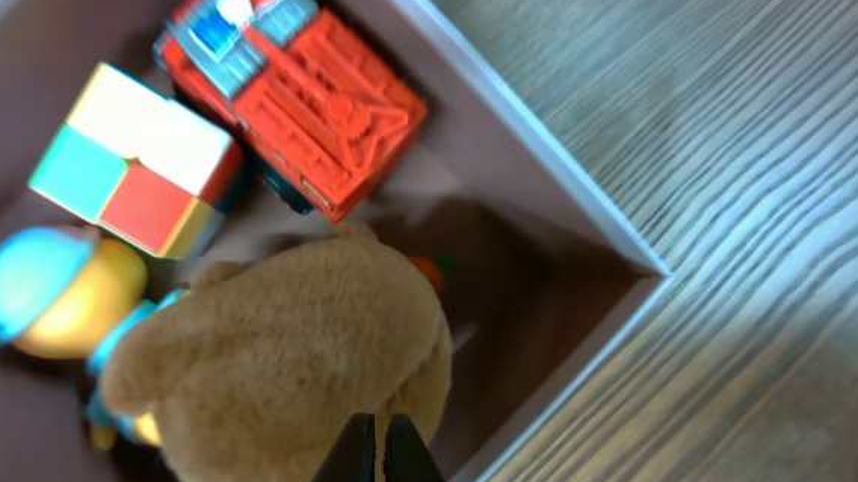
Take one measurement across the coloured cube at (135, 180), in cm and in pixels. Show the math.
True size ≈ 4.8 cm
Opposite edges: (109, 228), (179, 105)
Size in pixels = √((179 − 109)² + (228 − 105)²) = 142 px
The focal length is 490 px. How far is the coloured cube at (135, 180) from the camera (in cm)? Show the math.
Distance from the camera = focal length × true size ÷ size in pixels = 490 × 4.8 ÷ 142 = 16.6 cm
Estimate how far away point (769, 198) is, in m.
0.24
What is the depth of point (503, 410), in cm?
15.3
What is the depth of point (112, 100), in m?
0.16
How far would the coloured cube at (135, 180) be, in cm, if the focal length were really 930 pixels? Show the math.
Distance from the camera = focal length × true size ÷ size in pixels = 930 × 4.8 ÷ 142 = 31.4 cm
